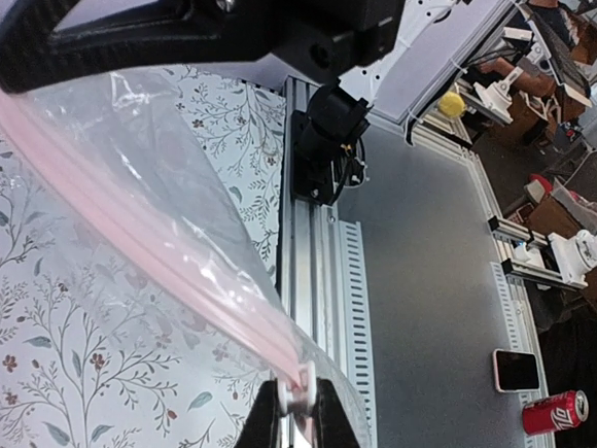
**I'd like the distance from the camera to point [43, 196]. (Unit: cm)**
34.8

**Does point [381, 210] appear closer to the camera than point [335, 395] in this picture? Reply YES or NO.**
NO.

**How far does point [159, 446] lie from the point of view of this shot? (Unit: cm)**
27.6

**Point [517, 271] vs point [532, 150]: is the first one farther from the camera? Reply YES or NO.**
NO.

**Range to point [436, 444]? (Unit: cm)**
39.3

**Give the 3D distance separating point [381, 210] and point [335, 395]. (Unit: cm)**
52.0

